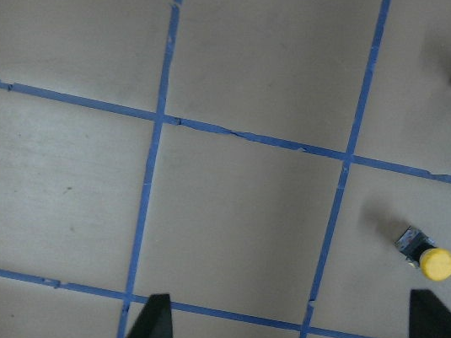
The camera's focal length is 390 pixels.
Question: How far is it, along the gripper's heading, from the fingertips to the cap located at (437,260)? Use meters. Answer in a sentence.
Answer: The gripper's remaining advance to be level with the cap located at (437,260) is 0.267 m.

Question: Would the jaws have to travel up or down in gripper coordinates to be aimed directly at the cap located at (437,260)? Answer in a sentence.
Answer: For pointing at the cap located at (437,260), the required vertical shift in the gripper frame is down.

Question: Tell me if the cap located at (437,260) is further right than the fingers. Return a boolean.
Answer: true

